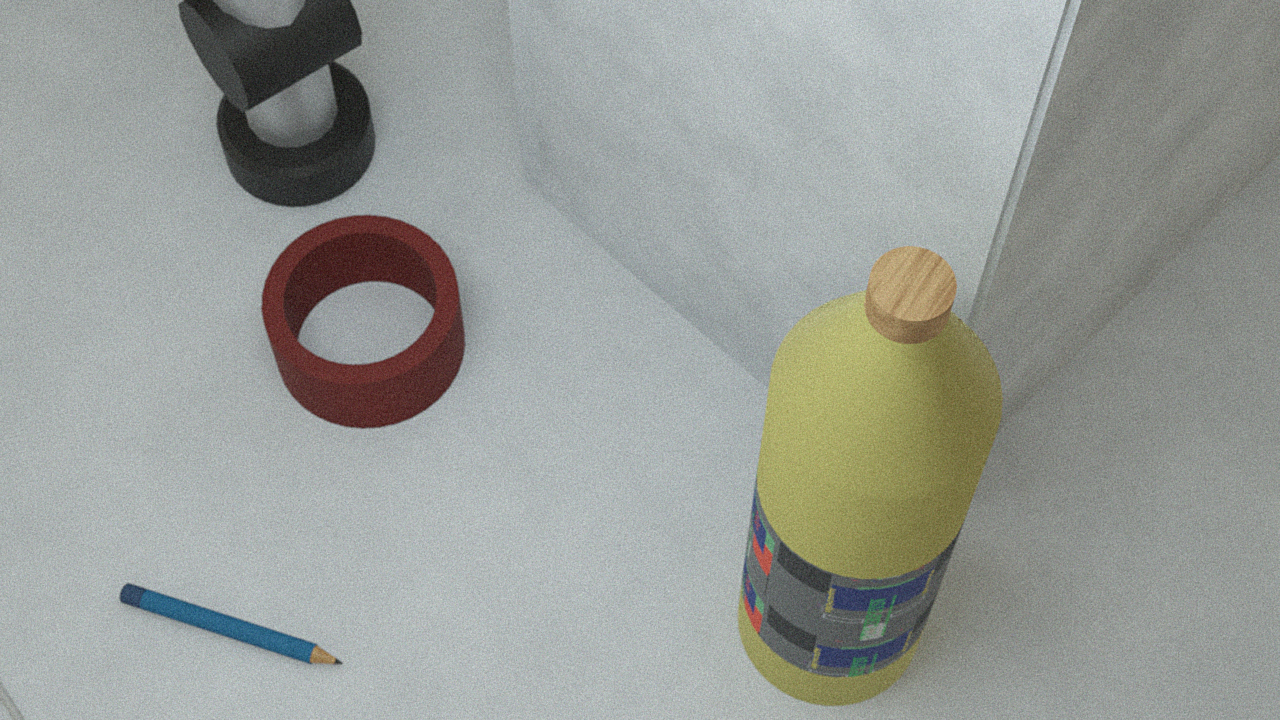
distance camera to the point at (391, 138) (mm) = 1074
the pen @ (225, 625) observed depth (mm) = 926
camera range to the bottle @ (864, 481) (mm) = 713
estimated depth of the point at (698, 314) (mm) = 1004
the point at (1179, 480)/the point at (992, 415) farther from lens = point at (1179, 480)
estimated depth of the point at (1232, 65) (mm) = 847
Distance (the pen @ (225, 625), the bottle @ (864, 481)) (mm) = 359
the point at (84, 502) observed depth (mm) = 967
